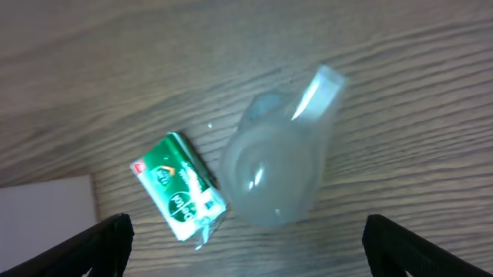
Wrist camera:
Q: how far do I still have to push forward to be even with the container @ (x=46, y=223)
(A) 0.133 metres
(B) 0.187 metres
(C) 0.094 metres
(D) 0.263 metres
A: (A) 0.133 metres
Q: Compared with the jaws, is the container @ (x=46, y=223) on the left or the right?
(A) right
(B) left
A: (B) left
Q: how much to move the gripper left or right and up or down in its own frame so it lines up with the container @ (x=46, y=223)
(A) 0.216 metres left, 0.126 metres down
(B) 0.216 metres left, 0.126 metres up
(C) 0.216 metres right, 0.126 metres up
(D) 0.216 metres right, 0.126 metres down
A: (A) 0.216 metres left, 0.126 metres down
